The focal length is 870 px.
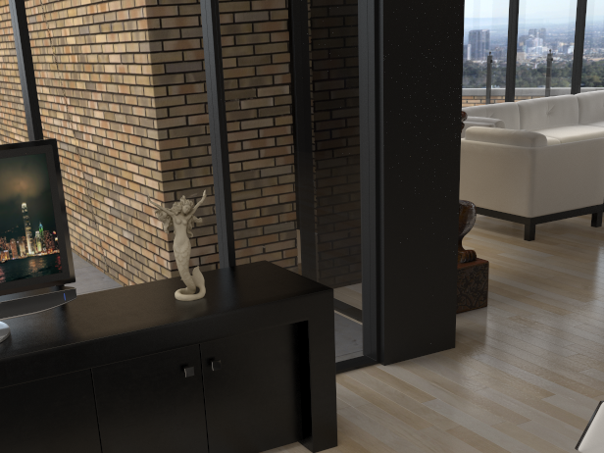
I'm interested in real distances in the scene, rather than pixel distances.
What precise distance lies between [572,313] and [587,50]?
5966 millimetres

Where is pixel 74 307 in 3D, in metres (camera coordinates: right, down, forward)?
(-0.96, 0.33, 3.57)

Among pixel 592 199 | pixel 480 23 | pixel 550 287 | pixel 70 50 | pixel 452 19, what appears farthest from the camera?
pixel 480 23

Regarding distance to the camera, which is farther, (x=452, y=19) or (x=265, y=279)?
(x=452, y=19)

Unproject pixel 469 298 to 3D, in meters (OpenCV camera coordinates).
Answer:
(1.06, 0.46, 5.61)

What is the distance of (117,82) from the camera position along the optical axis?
3871mm

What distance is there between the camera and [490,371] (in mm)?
4636

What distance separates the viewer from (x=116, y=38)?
384 centimetres

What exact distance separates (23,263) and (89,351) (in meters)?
0.45

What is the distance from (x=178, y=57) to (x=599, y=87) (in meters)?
8.03

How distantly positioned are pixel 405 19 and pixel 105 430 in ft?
8.09

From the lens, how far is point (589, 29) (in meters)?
10.6

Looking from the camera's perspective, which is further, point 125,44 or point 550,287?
point 550,287

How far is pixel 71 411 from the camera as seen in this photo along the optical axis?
10.7ft

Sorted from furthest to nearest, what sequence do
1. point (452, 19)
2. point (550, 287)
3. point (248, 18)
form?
point (550, 287), point (452, 19), point (248, 18)

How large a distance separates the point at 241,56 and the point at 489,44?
6.35 metres

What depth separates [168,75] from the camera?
398 cm

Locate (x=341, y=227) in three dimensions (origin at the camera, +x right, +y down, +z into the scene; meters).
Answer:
(0.20, 0.01, 4.59)

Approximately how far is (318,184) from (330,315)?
0.98 metres

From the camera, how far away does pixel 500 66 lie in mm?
10083

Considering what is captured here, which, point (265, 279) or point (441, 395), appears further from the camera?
point (441, 395)

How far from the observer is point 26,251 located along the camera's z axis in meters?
3.29

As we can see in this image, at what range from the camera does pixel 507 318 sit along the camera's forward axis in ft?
18.0
